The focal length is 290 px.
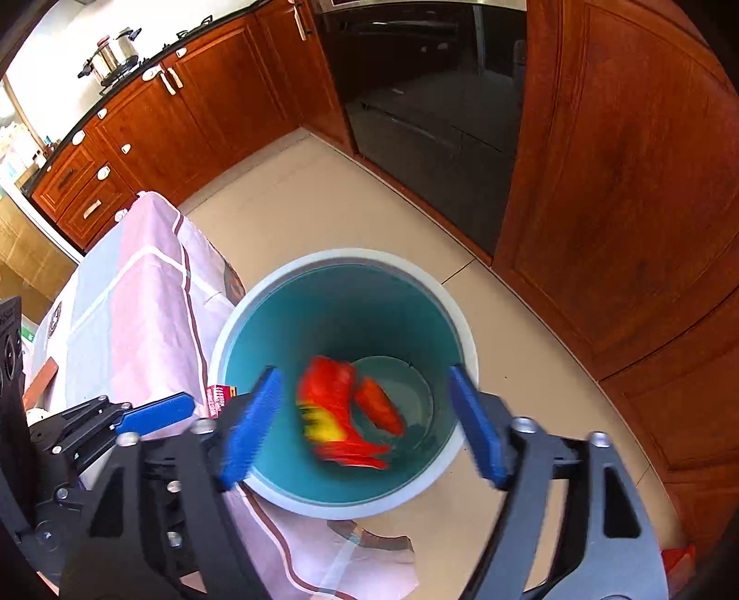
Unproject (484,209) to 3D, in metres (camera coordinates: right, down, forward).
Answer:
(0.240, -0.177, 0.519)

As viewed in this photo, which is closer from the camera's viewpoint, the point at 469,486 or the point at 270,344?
the point at 270,344

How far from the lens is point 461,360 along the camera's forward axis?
203 millimetres

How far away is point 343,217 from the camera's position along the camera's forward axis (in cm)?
90.9

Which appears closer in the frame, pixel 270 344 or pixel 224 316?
pixel 270 344

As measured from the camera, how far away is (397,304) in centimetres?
29.5

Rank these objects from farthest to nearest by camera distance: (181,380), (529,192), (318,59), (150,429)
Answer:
(318,59)
(529,192)
(181,380)
(150,429)

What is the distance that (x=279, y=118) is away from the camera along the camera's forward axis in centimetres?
107.7

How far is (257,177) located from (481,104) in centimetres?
111.0

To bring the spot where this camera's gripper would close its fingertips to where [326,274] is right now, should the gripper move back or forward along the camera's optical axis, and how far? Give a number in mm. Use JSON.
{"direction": "forward", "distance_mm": 149}

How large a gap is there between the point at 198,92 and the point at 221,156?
1.117ft

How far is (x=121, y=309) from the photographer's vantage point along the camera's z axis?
0.766 ft

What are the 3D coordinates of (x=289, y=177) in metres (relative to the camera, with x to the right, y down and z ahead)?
(-0.321, -0.505, 1.096)

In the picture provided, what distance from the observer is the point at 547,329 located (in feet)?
1.950

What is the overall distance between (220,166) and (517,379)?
1.390 m

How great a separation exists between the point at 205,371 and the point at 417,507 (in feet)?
1.705

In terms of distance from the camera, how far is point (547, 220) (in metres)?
0.378

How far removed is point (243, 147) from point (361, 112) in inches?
27.98

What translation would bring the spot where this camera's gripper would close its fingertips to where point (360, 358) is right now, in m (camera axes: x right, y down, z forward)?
(-0.009, 0.063, 0.328)

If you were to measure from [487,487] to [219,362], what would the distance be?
1.891ft

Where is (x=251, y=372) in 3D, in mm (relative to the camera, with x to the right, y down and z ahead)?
(-117, 77, 268)

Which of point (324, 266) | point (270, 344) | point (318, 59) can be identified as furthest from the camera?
point (318, 59)

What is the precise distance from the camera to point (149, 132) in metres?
0.757

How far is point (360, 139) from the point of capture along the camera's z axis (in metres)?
0.809

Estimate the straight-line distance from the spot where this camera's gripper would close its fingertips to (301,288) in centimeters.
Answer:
17.6

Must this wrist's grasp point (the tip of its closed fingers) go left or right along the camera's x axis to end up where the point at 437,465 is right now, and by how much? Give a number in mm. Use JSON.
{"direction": "right", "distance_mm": 47}

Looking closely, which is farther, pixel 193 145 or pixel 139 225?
pixel 193 145
